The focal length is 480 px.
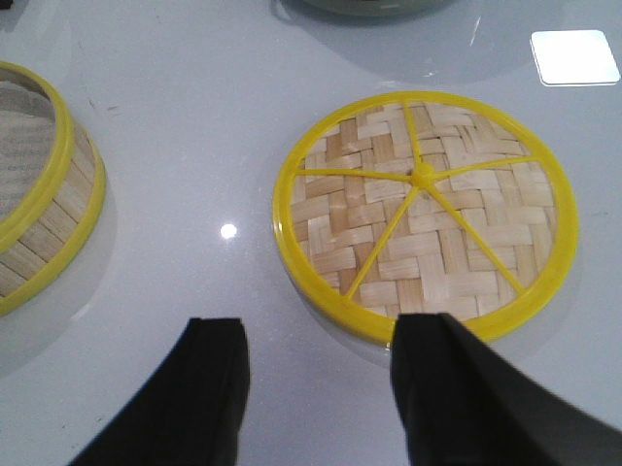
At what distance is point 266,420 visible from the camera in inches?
11.89

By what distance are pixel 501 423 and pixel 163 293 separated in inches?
12.20

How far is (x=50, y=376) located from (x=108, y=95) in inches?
10.44

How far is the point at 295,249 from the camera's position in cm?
34.1

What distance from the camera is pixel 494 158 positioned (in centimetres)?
35.6

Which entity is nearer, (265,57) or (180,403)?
(180,403)

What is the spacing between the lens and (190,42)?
0.496 meters

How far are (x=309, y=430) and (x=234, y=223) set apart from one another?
0.163 metres

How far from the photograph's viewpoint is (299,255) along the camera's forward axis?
0.338 metres

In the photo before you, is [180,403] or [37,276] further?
[37,276]

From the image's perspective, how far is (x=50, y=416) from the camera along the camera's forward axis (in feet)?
1.028

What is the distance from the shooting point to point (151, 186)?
40.4 centimetres

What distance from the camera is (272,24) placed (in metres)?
0.501

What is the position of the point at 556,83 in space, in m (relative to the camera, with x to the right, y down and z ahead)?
(0.221, -0.124, 0.431)

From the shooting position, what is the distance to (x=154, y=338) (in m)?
0.335

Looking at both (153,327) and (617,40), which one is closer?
(153,327)

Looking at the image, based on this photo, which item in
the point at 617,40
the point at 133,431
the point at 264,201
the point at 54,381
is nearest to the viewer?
the point at 133,431

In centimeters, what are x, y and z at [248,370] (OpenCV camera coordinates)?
(-1.4, 3.5, 11.3)

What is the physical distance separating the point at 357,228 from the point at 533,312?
0.407 ft

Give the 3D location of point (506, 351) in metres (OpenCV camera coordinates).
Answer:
(0.130, 0.085, 0.314)

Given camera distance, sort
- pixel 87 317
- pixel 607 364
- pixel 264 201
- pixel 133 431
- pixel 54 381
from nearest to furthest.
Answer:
pixel 133 431 < pixel 607 364 < pixel 54 381 < pixel 87 317 < pixel 264 201

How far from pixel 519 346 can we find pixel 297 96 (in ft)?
0.917

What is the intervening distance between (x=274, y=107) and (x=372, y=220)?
0.556 ft
